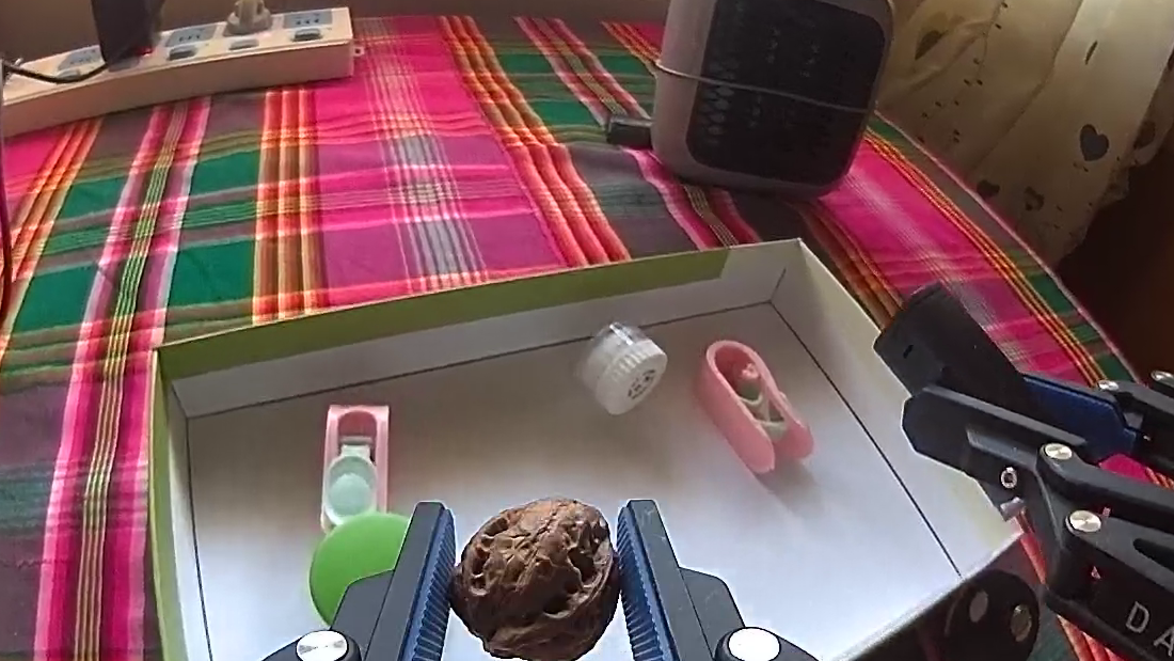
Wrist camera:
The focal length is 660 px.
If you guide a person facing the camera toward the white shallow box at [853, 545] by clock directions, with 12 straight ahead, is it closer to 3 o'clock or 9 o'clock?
9 o'clock
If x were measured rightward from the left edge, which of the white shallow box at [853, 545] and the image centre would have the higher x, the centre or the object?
The object
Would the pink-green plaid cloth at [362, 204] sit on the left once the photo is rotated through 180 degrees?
No
